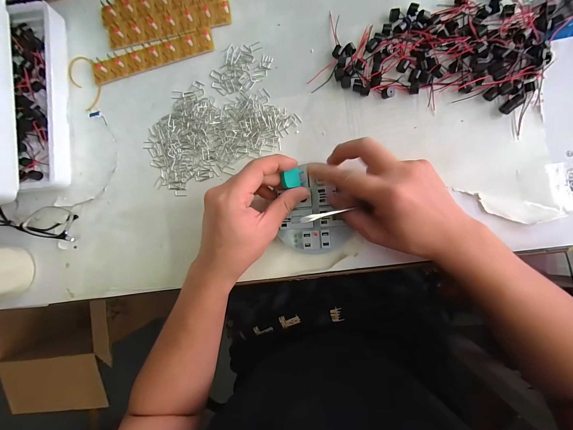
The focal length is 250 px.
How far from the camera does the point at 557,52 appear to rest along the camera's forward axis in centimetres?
27.9

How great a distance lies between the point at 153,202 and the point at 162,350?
17.6 cm

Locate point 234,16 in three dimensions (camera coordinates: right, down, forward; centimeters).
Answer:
(-6.6, -25.1, 32.2)

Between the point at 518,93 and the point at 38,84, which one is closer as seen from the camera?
the point at 518,93

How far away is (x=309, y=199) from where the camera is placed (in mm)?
288

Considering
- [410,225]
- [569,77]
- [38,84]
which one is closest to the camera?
[410,225]

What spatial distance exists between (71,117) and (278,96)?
27.9 centimetres

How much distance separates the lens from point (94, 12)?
1.172ft

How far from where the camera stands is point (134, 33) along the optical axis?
33.3 cm

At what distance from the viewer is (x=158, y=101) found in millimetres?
332

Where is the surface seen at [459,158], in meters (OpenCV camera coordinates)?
(0.196, -0.064, 0.289)

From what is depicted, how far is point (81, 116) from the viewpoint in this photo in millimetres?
343

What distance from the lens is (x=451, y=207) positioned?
0.231 metres

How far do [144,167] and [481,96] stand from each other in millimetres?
409

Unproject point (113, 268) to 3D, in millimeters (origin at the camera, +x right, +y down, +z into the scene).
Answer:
(-228, 70, 335)

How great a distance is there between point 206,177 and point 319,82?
18.3 centimetres

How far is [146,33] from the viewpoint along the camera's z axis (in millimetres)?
332

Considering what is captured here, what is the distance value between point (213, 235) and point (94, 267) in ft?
0.691

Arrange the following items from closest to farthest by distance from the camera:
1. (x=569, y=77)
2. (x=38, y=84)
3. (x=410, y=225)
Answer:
1. (x=410, y=225)
2. (x=569, y=77)
3. (x=38, y=84)

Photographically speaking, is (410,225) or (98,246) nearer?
(410,225)

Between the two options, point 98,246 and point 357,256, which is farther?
point 98,246

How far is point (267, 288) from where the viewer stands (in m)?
0.434

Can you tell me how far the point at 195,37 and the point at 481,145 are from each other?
36.8 centimetres
